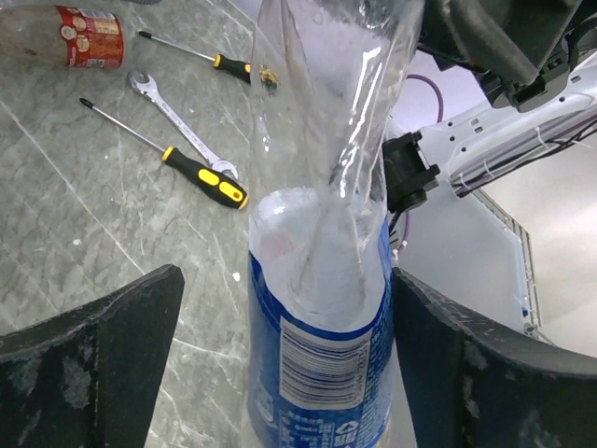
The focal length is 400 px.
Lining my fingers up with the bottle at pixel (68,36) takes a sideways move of 9 inches left.
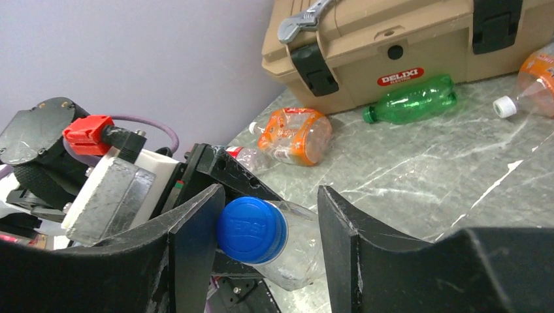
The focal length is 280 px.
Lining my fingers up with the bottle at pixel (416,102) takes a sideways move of 9 inches right.
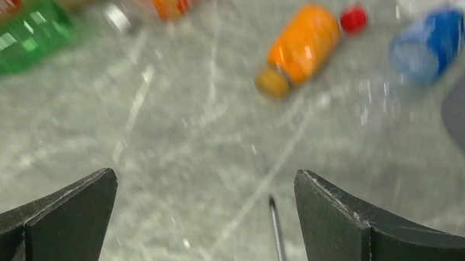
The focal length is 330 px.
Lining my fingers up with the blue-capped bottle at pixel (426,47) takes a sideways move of 9 inches right.
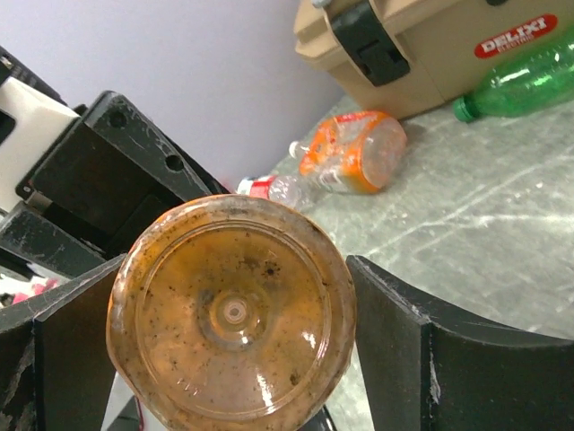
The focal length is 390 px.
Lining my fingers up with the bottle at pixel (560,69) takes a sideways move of 12 inches right.
